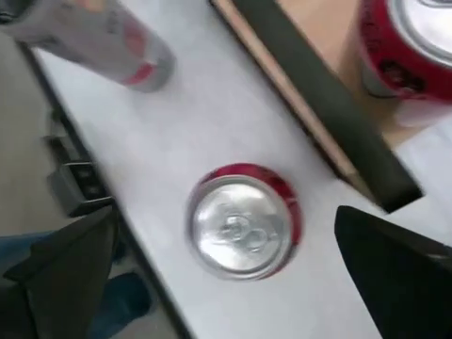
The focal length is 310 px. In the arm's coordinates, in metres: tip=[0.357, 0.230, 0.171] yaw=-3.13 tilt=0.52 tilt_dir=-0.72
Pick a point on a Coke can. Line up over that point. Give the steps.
Coke can: pixel (245, 217)
Where the gripper would land: (258, 205)
Offset right in the image ≈ -0.007 m
Offset up in the image ≈ -0.006 m
Image right, in the arm's axes = (cos(yaw), sin(yaw)) = (cos(-3.13), sin(-3.13)) = (-1.000, -0.012)
Image up, in the arm's axes = (-sin(yaw), cos(yaw)) = (0.012, -1.000)
Move = offset right × image right + offset up × image up = -0.007 × (-1.000, -0.012) + (-0.006) × (0.012, -1.000) = (0.007, 0.006) m
New position = tip + move = (0.357, 0.230) + (0.007, 0.006) = (0.364, 0.236) m
Distance to move = √(0.007² + 0.006²) = 0.009 m
Already lined up (within 0.02 m)? 0.009 < 0.02, so yes
